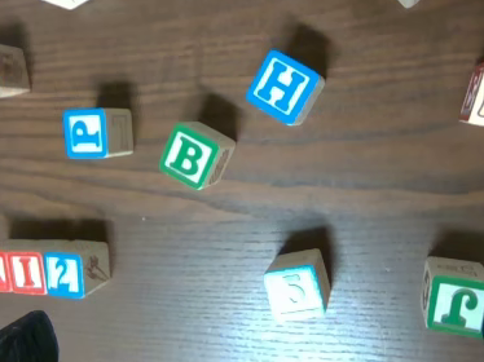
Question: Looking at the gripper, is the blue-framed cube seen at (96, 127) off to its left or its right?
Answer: left

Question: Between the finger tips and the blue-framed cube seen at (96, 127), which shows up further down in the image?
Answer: the finger tips

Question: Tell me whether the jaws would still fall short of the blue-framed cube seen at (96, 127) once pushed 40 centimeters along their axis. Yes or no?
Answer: no

